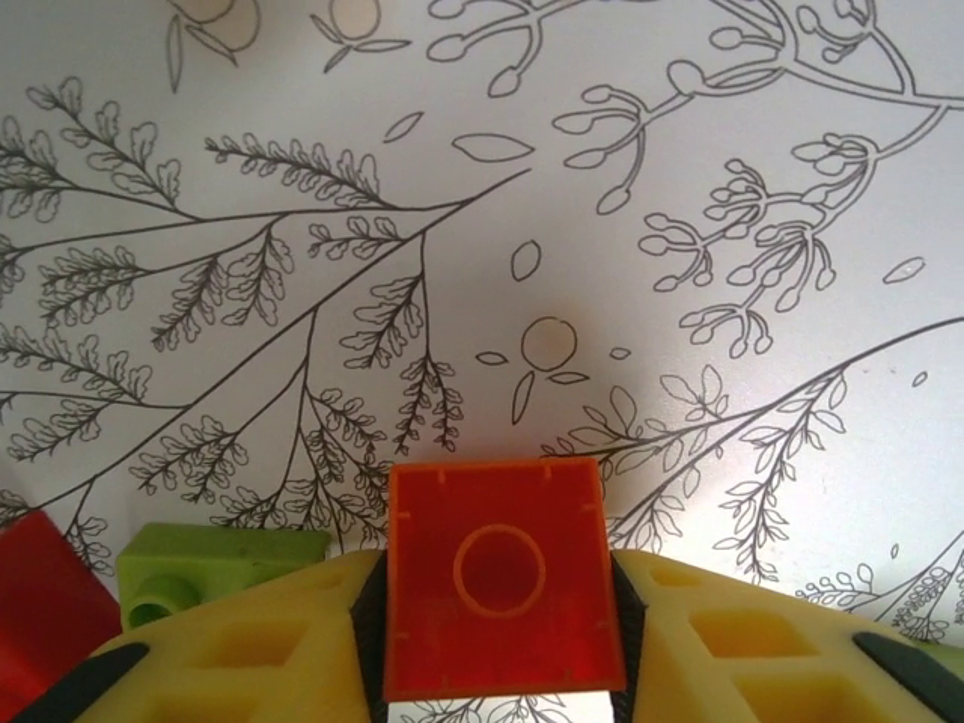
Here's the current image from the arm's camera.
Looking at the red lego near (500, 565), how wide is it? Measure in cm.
3.1 centimeters
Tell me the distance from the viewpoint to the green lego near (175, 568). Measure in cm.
9.1 centimeters
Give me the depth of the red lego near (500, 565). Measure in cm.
8.3 centimeters
